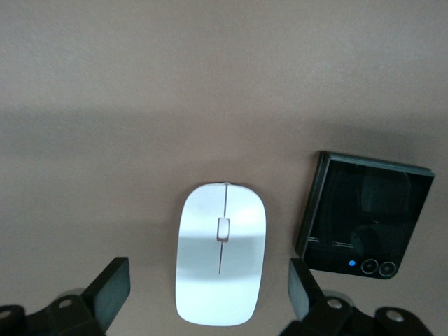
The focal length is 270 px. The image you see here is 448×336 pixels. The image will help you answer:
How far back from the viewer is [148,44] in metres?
0.163

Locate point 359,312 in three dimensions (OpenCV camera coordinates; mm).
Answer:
(54, 57, 109)

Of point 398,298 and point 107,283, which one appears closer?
point 107,283

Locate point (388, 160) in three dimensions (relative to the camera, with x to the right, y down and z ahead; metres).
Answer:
(0.111, -0.007, 0.183)

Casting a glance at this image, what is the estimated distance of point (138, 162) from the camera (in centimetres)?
18.0

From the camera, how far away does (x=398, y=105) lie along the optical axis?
0.175 m

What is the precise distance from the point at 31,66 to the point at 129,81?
0.196 feet

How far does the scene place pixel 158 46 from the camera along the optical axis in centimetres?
16.3

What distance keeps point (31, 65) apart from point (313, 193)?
195 mm

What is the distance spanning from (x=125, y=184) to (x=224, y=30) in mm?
117

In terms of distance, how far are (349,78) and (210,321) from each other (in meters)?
0.192

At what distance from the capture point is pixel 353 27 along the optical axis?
0.163 meters

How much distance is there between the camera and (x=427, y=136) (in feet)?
0.589

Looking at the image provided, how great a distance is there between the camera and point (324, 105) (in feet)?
0.570

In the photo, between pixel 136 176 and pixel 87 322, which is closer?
pixel 87 322

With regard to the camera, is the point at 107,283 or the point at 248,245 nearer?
the point at 107,283

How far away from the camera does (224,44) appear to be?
0.164 meters

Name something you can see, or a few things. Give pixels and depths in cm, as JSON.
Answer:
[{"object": "white mouse", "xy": [222, 262], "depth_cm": 17.9}]
